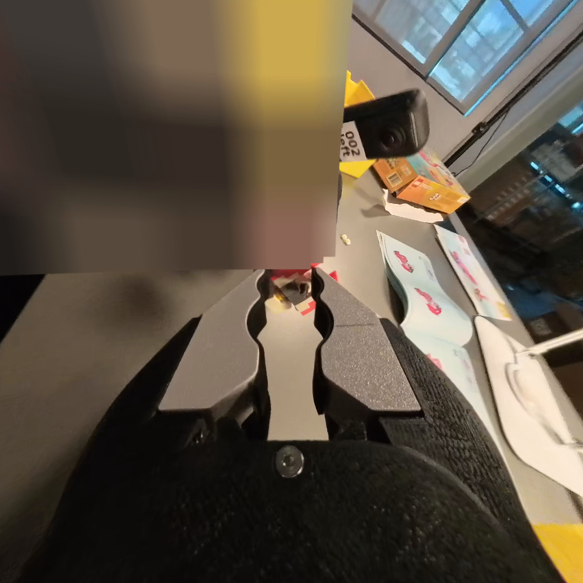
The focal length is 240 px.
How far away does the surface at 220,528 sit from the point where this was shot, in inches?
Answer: 1.6 inches
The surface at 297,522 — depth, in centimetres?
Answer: 4.2 centimetres
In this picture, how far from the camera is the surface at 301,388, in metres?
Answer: 0.214 metres
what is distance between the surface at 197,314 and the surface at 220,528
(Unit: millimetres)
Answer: 178 millimetres
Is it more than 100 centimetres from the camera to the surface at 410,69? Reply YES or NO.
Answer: YES
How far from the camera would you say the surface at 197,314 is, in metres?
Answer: 0.205 metres
